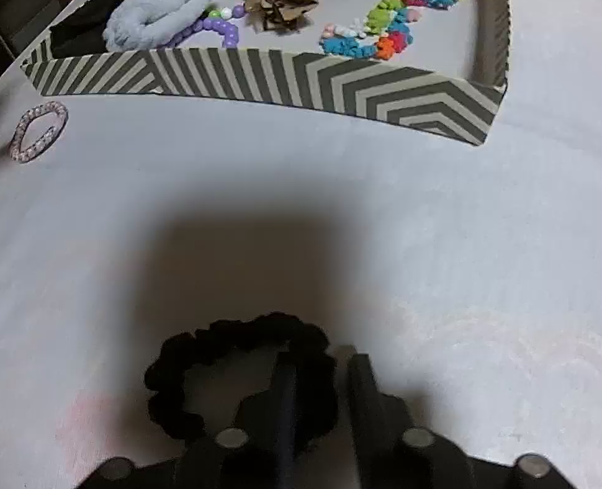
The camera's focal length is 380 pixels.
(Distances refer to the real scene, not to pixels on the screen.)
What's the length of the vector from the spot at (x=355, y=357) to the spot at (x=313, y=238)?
My estimate is 0.054 meters.
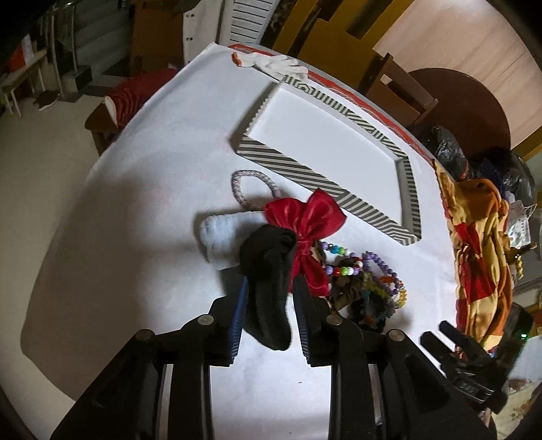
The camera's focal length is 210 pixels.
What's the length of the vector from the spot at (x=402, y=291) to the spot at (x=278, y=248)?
My estimate is 0.265 meters.
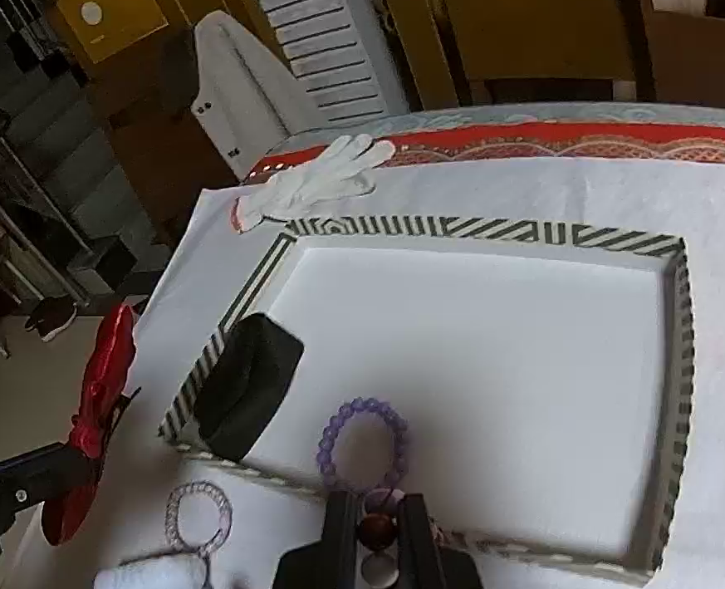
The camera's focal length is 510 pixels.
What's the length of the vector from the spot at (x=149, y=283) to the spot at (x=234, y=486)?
My estimate is 1.954 meters.
